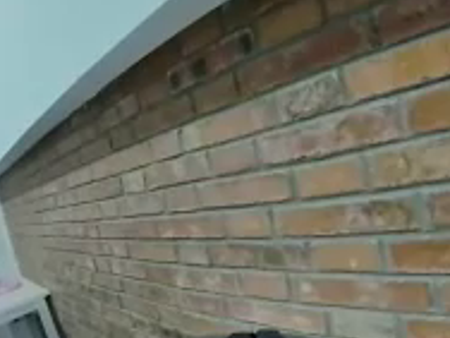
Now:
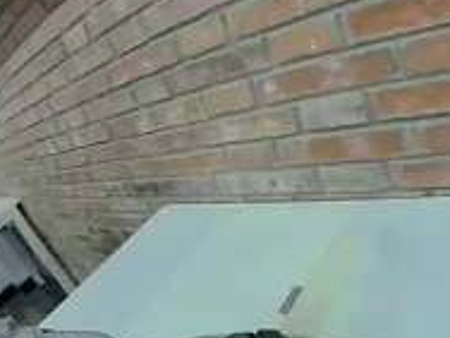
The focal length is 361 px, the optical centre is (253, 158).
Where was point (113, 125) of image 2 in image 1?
[152, 269]
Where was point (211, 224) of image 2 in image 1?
out of view
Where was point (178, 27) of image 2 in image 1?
[228, 208]
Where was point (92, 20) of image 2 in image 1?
[151, 172]
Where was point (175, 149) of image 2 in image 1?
[206, 311]
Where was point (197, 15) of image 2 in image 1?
[247, 204]
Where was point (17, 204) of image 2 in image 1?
[47, 296]
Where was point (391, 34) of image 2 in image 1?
[430, 271]
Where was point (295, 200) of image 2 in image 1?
out of view
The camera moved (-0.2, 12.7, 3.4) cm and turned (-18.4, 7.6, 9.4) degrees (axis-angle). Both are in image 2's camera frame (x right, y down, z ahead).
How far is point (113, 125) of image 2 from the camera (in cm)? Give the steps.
In image 1: (152, 269)
Lens distortion: too large to triangulate
Depth ≈ 88.1 cm
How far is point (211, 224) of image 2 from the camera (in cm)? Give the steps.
In image 1: out of view, so can't triangulate
Depth ≈ 73.6 cm
